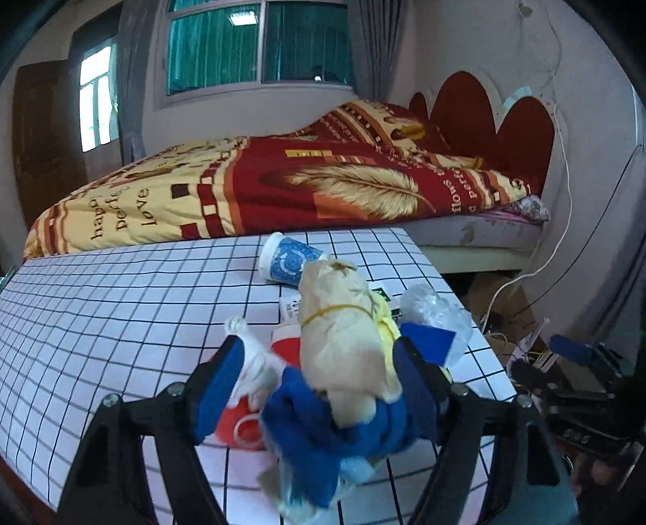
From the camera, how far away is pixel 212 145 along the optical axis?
3.771ft

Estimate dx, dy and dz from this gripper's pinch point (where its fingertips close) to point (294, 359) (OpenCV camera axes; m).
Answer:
(-0.017, 0.032, 0.057)

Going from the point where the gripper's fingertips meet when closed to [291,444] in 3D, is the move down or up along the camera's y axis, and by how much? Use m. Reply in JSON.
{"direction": "down", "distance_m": 0.056}

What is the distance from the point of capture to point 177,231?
47.9cm

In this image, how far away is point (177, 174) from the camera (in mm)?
533

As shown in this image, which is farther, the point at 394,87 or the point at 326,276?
the point at 394,87

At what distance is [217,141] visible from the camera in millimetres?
1273

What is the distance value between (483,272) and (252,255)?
87.6 centimetres

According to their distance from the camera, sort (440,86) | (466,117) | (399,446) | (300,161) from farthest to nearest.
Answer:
(440,86), (466,117), (300,161), (399,446)

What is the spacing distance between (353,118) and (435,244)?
108.5 cm

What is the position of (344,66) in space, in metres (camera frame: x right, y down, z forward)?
(0.233, -1.722, 1.481)

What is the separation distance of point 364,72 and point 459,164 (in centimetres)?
125.8

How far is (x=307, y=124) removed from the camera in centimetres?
164.9

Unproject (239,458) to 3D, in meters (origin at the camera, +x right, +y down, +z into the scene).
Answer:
(-0.067, 0.159, 0.162)

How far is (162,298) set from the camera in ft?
1.07

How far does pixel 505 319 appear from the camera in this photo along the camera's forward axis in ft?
2.55

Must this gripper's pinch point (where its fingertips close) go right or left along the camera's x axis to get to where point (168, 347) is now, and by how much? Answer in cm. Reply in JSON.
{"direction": "left", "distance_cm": 18.2}

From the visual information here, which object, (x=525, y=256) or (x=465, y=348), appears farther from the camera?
(x=525, y=256)

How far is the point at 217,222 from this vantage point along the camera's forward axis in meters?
0.48

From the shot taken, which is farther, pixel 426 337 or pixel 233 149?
pixel 233 149

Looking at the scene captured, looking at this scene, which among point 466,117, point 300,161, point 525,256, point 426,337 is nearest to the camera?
point 426,337

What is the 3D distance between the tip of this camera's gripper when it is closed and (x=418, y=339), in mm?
106

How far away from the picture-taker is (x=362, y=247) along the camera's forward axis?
0.45 metres

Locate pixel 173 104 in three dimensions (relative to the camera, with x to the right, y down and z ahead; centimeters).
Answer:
(-115.0, -137.4, 138.1)

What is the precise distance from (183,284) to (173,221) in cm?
20.5

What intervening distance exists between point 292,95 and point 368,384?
79.61 inches

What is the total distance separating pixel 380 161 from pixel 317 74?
1.54 metres
